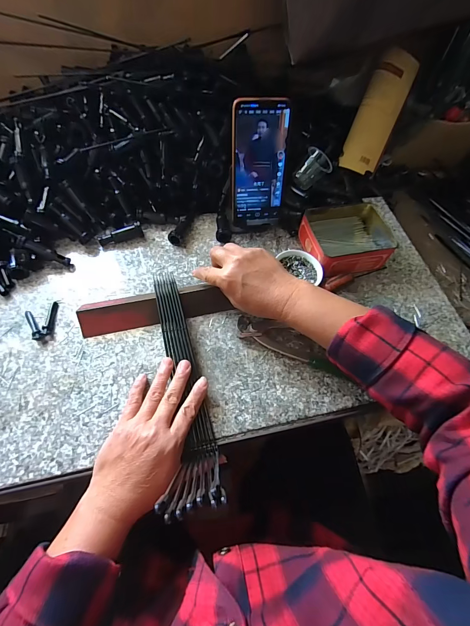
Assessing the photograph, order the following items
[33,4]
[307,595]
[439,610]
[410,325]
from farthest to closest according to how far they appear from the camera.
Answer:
1. [33,4]
2. [410,325]
3. [307,595]
4. [439,610]

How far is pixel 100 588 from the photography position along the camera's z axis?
0.26 meters

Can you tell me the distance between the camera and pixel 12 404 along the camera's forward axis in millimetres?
351

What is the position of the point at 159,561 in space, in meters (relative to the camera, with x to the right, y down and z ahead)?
(-0.102, 0.335, 0.413)

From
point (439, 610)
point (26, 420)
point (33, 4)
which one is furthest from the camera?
point (33, 4)

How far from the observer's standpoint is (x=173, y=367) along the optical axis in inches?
14.33

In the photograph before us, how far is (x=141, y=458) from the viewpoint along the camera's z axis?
11.80 inches

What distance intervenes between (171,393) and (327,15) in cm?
54.5

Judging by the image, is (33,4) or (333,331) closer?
(333,331)

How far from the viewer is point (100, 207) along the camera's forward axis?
488 mm

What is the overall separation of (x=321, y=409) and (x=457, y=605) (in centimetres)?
21.0

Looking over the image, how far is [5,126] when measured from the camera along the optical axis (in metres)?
0.46

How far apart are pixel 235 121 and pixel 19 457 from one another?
468 millimetres

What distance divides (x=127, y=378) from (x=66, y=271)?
19.8 centimetres

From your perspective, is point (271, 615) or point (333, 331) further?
point (333, 331)

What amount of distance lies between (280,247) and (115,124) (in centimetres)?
31.5

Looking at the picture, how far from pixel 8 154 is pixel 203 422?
0.47 m

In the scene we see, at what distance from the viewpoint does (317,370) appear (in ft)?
1.30

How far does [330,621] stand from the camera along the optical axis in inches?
8.24

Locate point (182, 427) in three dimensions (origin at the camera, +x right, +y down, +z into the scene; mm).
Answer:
(-55, 120, 323)

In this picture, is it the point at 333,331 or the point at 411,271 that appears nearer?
the point at 333,331

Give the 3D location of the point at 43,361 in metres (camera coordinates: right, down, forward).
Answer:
(-0.235, 0.059, 0.376)

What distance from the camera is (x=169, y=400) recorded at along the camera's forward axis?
33.5cm
